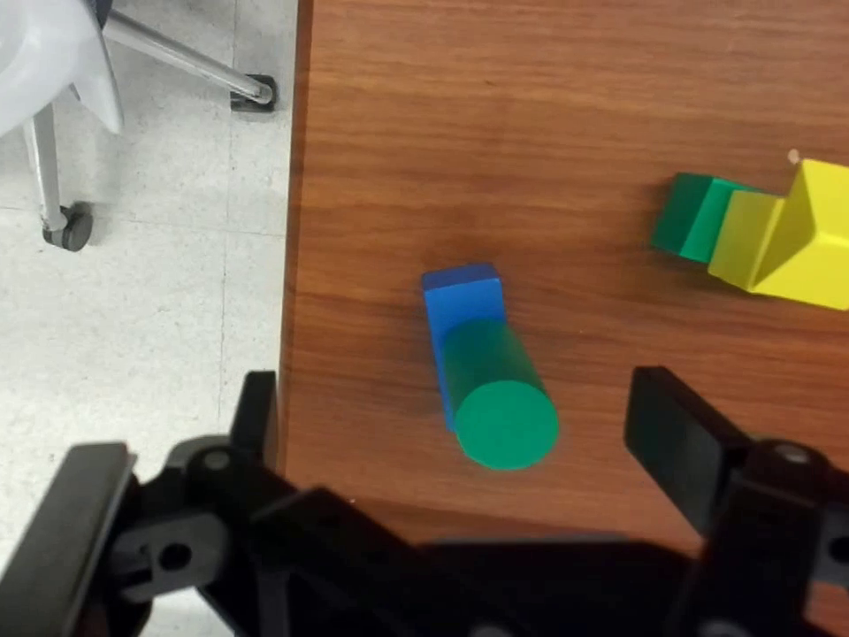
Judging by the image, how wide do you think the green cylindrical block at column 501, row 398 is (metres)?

0.027

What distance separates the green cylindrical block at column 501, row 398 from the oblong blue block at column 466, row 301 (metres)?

0.063

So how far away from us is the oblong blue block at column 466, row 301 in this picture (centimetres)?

23.8

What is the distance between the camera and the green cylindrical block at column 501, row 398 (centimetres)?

18.2

